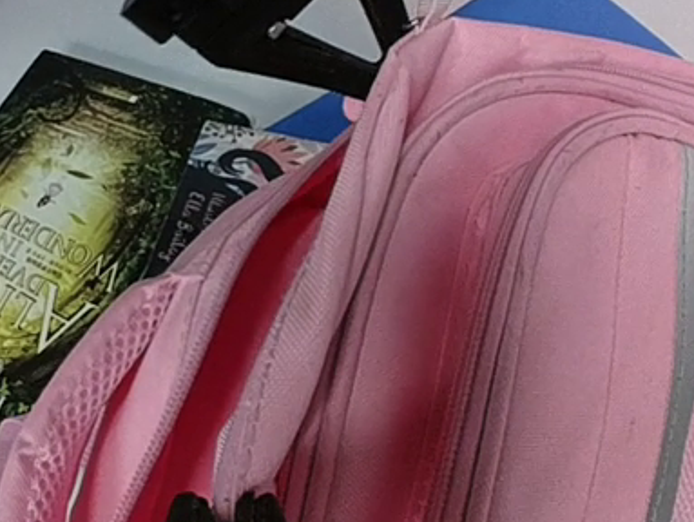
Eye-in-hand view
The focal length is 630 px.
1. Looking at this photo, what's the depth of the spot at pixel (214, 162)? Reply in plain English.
About 11.5 in from the camera.
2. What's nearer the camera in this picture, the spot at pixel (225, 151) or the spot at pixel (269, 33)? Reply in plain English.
The spot at pixel (269, 33) is closer.
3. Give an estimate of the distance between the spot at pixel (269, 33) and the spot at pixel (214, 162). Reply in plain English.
That's roughly 5.0 in.
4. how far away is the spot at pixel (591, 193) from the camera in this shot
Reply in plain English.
8.6 in or so.
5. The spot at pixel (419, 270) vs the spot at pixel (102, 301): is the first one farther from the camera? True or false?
False
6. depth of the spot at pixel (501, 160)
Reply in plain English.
The spot at pixel (501, 160) sits about 8.4 in away.
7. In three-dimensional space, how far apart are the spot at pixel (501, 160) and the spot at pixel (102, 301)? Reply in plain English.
I get 7.7 in.
